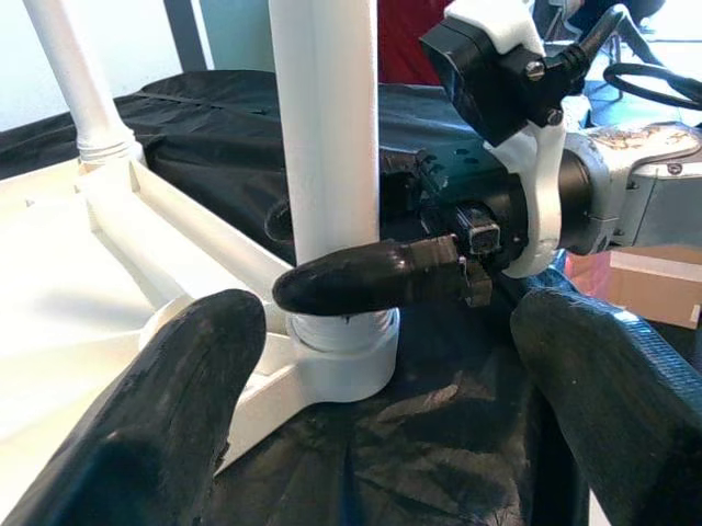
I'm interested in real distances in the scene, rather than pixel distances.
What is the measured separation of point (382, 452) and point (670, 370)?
0.153 metres

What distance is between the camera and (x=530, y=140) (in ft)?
0.569

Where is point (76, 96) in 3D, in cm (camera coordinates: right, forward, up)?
(-23.9, 37.3, 14.6)

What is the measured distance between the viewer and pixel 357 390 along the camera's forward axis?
0.214m

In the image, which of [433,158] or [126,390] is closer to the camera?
[126,390]

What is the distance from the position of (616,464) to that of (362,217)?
12.3 cm

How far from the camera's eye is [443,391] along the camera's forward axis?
0.718 ft

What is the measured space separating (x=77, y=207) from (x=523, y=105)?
12.87 inches

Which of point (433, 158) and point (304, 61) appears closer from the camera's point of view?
point (304, 61)

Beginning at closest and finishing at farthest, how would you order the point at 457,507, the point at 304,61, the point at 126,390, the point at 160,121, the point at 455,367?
the point at 126,390 < the point at 304,61 < the point at 457,507 < the point at 455,367 < the point at 160,121

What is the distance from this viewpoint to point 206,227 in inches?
11.76

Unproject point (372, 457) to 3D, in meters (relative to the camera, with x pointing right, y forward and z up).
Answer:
(0.007, 0.194, -0.083)

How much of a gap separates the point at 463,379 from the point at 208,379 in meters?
0.174

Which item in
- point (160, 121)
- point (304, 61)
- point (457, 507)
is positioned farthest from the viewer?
point (160, 121)

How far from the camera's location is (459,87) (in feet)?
0.525

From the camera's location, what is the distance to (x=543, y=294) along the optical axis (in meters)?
0.094

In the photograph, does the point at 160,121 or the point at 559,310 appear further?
the point at 160,121

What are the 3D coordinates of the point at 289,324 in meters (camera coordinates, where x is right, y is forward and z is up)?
(-0.033, 0.215, -0.028)

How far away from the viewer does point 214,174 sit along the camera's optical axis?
1.279ft

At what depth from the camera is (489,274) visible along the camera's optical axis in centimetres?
20.4

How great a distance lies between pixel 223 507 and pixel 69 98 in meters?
0.366

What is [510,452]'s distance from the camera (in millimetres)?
196
